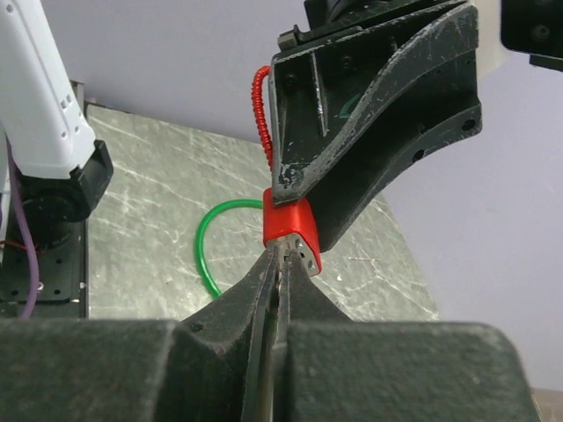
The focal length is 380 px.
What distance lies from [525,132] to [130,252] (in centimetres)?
75.4

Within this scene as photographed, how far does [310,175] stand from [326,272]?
0.581m

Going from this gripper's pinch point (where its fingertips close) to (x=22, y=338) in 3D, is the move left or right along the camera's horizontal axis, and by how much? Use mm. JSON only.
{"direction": "left", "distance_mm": 22}

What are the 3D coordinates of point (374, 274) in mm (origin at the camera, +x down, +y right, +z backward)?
(134, 195, -796)

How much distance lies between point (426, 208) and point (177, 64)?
2.069ft

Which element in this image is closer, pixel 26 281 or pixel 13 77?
pixel 13 77

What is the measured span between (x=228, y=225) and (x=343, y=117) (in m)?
0.506

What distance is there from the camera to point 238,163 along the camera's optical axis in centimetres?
76.7

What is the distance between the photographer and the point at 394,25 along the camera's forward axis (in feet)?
0.571

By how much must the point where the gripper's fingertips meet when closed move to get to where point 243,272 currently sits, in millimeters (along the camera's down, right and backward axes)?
(80, -61, -469)

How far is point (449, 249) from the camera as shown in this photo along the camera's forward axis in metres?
0.844

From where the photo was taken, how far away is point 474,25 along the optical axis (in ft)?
0.548

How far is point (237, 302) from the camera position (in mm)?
90

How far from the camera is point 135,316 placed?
1.605ft

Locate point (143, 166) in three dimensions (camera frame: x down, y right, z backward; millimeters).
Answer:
(-73, -226, -636)

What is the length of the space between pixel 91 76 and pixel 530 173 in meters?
0.820

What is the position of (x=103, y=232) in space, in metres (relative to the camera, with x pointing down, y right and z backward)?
(0.030, -0.244, -0.531)

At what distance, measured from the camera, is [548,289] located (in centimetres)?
67.6

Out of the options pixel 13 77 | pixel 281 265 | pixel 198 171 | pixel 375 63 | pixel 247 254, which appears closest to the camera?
pixel 281 265

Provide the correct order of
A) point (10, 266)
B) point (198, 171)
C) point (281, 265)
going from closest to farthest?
point (281, 265)
point (10, 266)
point (198, 171)

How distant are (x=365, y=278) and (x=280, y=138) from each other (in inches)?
25.37

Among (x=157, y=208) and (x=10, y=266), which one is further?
(x=157, y=208)

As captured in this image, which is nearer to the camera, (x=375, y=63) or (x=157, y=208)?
(x=375, y=63)

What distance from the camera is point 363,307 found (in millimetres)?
721

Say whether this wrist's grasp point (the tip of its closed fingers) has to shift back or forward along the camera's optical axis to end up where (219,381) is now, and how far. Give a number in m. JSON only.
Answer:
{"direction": "back", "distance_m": 0.099}

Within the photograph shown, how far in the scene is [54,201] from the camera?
392mm

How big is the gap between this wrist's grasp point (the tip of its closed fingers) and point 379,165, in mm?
80
